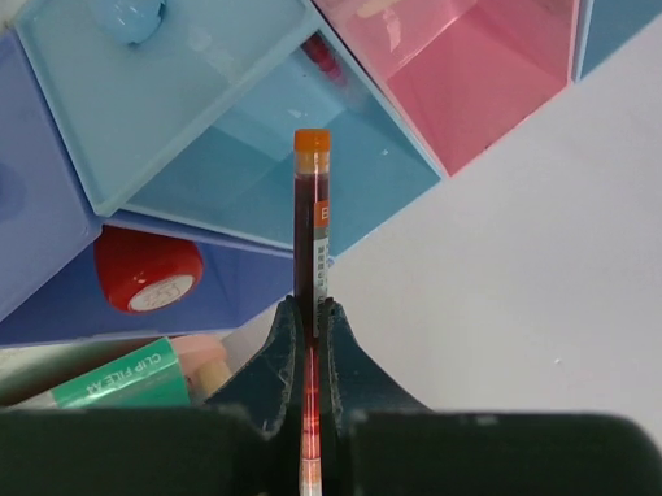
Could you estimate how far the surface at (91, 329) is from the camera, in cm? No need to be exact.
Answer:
20
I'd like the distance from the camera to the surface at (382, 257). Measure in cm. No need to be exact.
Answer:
50
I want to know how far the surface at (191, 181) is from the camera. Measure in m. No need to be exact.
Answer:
0.18
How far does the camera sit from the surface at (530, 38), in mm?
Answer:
240
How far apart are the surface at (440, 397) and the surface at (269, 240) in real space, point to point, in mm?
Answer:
316
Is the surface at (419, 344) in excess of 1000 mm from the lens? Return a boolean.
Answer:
False
